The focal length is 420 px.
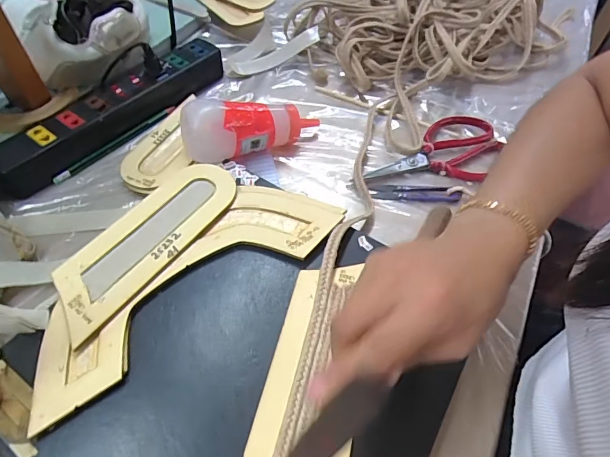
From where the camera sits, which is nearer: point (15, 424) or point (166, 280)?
point (15, 424)

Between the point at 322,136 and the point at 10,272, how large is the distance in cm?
34.8

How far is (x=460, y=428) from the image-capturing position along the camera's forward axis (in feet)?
1.077

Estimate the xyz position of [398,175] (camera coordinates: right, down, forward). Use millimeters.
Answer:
(106, -60, 476)

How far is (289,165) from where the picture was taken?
19.12 inches

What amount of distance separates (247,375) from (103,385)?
0.102m

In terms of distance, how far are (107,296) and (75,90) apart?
291mm

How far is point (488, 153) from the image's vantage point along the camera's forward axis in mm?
502

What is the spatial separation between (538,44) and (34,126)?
680 mm

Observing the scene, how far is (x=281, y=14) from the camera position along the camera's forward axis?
2.221 ft

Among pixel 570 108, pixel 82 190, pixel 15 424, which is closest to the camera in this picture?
pixel 15 424

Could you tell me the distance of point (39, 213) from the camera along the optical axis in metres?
0.423

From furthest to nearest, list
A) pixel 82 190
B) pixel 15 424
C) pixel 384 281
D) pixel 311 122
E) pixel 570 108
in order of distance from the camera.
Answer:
pixel 311 122 → pixel 82 190 → pixel 570 108 → pixel 15 424 → pixel 384 281

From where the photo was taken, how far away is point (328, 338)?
332 millimetres

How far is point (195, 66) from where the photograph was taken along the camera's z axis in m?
0.537

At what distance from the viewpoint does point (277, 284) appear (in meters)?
0.372

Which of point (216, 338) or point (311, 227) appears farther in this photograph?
point (311, 227)

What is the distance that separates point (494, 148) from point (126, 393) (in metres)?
0.462

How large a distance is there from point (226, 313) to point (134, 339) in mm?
74

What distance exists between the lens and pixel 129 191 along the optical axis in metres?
0.449

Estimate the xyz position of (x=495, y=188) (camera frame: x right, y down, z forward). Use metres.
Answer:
(0.135, -0.029, 0.298)

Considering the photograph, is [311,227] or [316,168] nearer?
[311,227]

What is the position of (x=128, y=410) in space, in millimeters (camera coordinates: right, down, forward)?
(-127, 131, 303)
